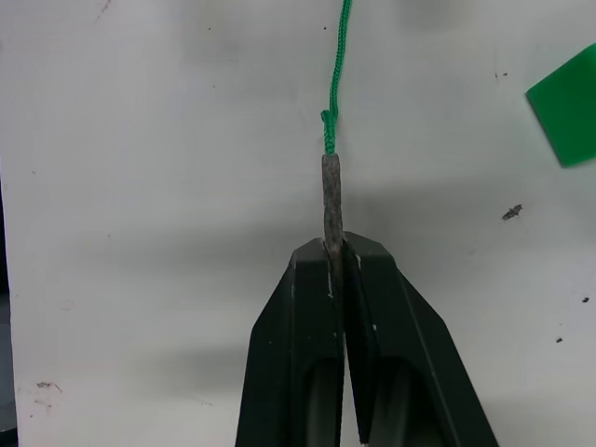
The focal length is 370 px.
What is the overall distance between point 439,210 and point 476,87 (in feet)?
0.144

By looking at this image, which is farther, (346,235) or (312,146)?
(312,146)

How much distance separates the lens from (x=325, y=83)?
0.396ft

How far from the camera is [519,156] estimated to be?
11.8 cm

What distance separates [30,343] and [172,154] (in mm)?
76

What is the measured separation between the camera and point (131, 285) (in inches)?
4.57

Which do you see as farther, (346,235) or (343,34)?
(343,34)

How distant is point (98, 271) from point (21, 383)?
42 mm

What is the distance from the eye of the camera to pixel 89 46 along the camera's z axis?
4.84 inches

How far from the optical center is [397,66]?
0.398 feet

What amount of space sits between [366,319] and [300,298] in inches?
0.51

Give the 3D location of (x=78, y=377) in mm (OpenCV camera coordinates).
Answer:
(-70, 50, 114)

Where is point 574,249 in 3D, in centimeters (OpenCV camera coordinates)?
(8.8, 0.9, 11.5)

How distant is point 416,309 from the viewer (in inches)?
2.69

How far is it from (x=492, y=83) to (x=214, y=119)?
9.3cm

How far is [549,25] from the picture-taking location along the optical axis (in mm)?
122

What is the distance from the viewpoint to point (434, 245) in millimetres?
116

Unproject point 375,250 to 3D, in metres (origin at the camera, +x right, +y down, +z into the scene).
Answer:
(0.017, 0.007, 0.082)

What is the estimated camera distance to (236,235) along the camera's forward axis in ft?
0.383

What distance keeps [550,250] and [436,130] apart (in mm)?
53
